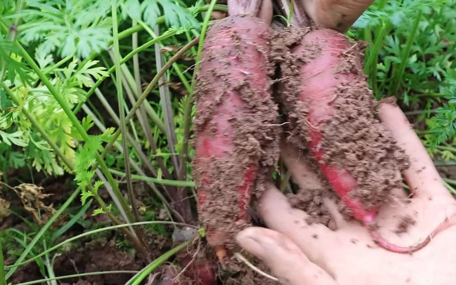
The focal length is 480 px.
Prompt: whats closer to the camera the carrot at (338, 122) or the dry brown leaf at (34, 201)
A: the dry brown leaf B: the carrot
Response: B

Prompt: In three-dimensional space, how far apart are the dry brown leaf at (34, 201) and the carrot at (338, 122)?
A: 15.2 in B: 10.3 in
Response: B

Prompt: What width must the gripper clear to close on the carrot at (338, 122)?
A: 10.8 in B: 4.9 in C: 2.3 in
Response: C

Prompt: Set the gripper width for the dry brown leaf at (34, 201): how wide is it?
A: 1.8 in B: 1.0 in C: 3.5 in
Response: B

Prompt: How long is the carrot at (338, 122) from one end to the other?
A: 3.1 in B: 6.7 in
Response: B

